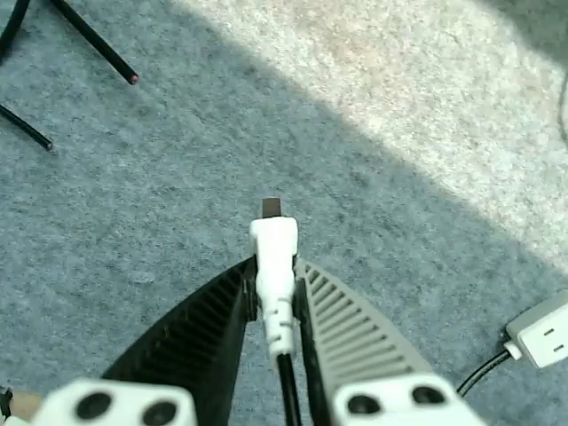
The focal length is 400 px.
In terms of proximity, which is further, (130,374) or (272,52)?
(272,52)

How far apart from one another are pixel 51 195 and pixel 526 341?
0.971 ft

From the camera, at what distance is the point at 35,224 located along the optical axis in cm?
22.0

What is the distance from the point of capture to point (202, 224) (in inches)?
9.03

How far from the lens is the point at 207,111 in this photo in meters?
0.21

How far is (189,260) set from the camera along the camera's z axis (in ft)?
0.77

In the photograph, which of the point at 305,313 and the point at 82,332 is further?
the point at 82,332

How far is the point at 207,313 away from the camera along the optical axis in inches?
4.07

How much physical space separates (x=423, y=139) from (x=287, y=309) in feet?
0.49

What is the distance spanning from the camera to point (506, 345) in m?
0.27

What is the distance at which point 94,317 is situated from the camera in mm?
241

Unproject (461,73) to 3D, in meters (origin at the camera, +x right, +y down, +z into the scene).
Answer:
(0.096, -0.076, 0.217)

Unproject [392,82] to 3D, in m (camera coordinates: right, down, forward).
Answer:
(0.058, -0.070, 0.215)

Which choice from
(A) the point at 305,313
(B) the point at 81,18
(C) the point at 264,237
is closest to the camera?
(A) the point at 305,313

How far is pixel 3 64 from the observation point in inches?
7.69

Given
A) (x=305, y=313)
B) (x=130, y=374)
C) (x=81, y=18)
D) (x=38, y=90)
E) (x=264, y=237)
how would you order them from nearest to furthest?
(x=130, y=374), (x=305, y=313), (x=264, y=237), (x=81, y=18), (x=38, y=90)

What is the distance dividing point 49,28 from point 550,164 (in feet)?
0.92

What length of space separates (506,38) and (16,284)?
0.30 m

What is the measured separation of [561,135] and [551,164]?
1.7 cm

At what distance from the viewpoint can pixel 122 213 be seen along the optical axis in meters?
0.22

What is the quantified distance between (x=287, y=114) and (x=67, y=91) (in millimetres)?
112

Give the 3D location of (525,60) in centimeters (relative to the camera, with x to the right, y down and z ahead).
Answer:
(13.2, -8.3, 21.9)

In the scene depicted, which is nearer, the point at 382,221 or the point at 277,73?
the point at 277,73
